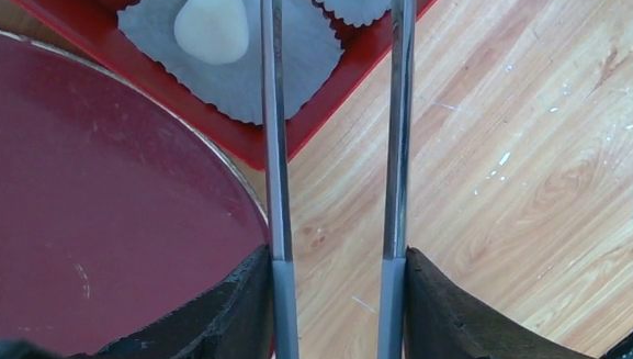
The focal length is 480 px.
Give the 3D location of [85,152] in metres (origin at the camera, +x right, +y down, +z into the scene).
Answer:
(-0.117, -0.014, 0.246)

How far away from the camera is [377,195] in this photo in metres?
0.28

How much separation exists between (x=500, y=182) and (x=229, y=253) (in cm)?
16.9

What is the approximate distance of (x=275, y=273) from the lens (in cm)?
12.8

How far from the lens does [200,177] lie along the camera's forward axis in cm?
25.8

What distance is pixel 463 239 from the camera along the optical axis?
0.30 metres

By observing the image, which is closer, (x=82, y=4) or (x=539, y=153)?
(x=82, y=4)

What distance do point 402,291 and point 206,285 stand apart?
0.625ft

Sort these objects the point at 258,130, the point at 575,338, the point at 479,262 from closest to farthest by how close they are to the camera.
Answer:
the point at 258,130 < the point at 479,262 < the point at 575,338

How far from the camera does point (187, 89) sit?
0.21 meters

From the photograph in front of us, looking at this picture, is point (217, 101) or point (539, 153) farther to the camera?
point (539, 153)

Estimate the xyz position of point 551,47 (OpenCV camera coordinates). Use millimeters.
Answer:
(125, -70, 248)

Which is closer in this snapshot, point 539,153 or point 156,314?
point 539,153

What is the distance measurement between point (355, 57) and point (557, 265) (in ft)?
0.71

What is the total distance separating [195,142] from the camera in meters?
0.25

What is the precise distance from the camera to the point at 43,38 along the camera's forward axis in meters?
0.22

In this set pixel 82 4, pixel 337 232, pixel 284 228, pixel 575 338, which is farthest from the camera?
pixel 575 338

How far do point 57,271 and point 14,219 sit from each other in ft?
0.13

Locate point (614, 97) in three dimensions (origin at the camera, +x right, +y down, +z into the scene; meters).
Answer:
(0.172, -0.048, 0.265)

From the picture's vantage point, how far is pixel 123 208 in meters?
0.26

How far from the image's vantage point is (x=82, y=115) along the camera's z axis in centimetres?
23.8

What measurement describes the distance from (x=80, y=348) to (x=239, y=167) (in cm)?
16.4

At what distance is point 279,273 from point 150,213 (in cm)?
16.0
